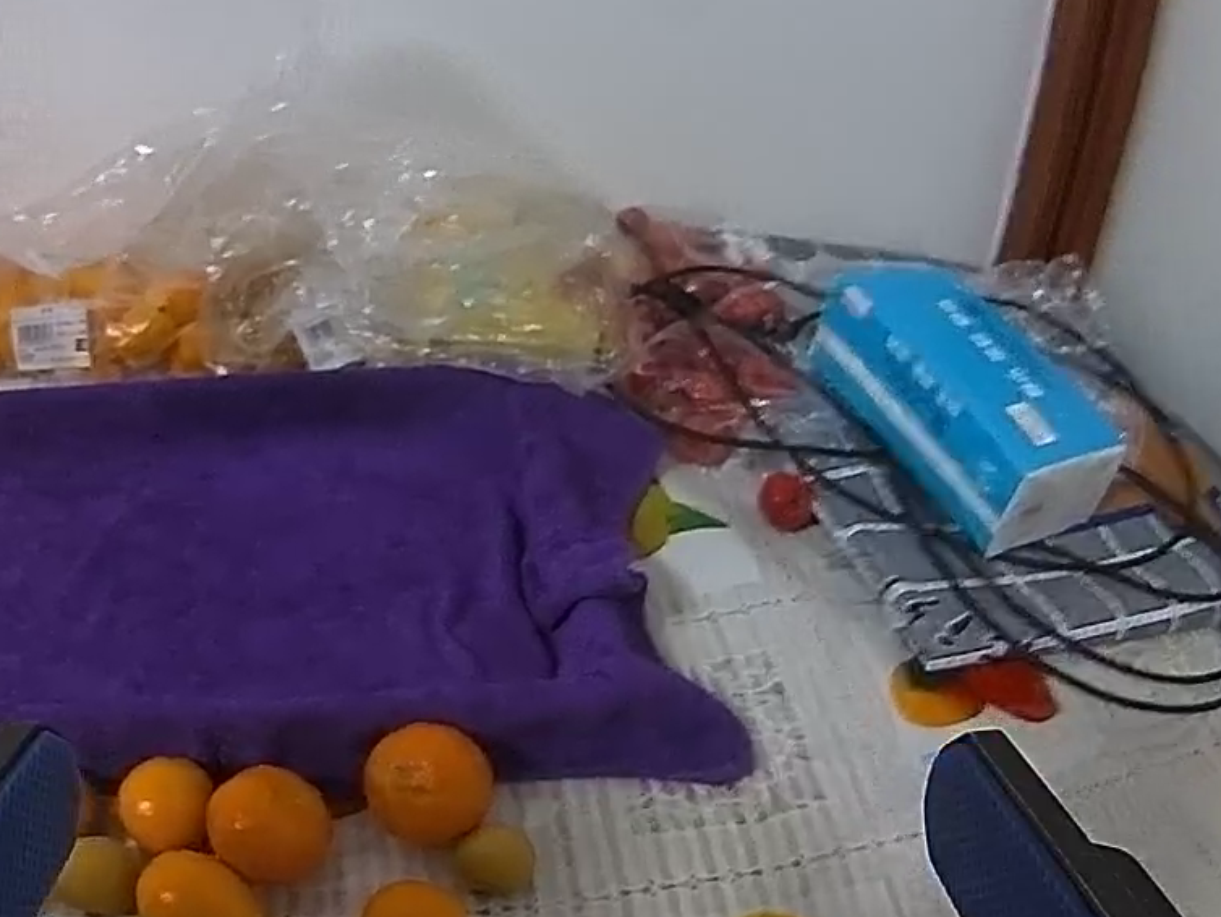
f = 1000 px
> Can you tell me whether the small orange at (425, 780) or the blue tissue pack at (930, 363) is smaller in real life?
the small orange
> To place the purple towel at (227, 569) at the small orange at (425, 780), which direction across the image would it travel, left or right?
right
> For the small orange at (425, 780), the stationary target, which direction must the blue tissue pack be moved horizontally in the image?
left
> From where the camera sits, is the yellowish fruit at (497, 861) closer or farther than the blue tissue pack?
closer
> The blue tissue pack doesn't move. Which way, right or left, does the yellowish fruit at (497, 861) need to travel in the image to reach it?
right
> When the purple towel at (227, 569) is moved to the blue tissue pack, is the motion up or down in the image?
up
